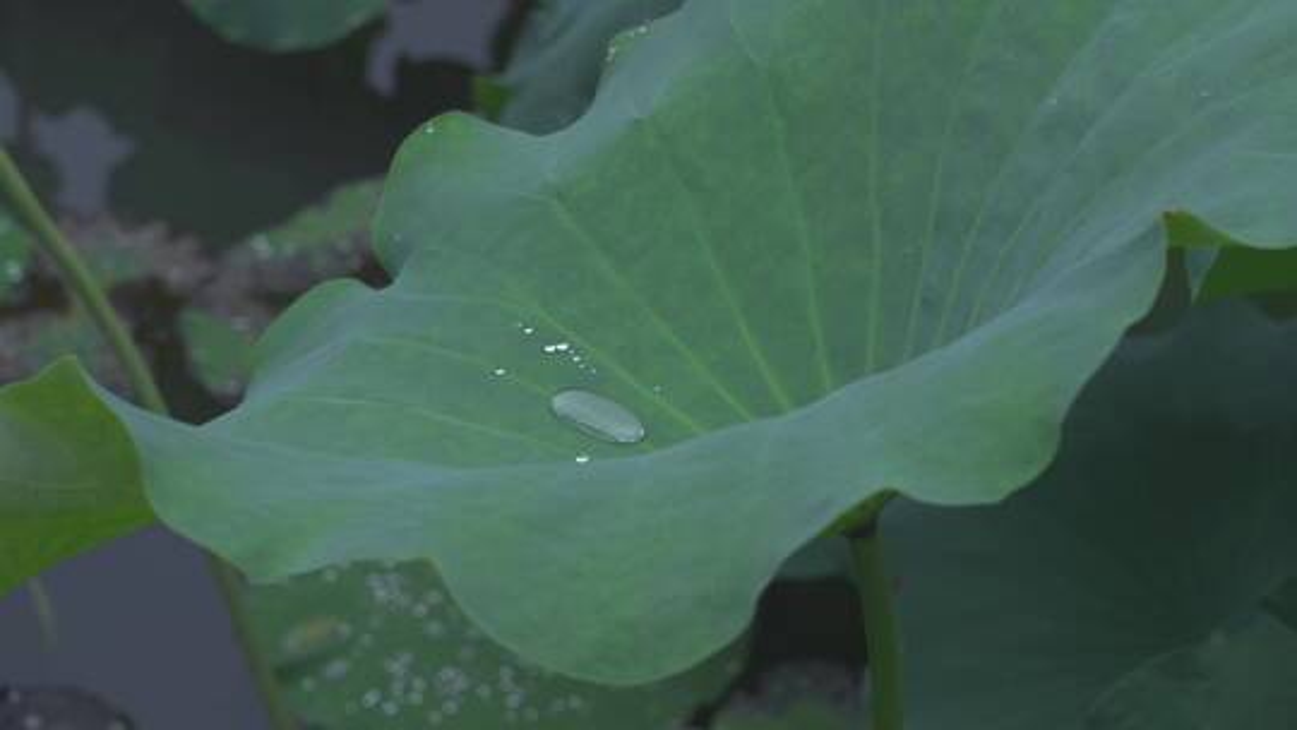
Along its longest axis, the small water bead at pixel (599, 416) measures 3.0cm.
From the viewpoint of this photo, the small water bead at pixel (599, 416) is 107.6cm away.
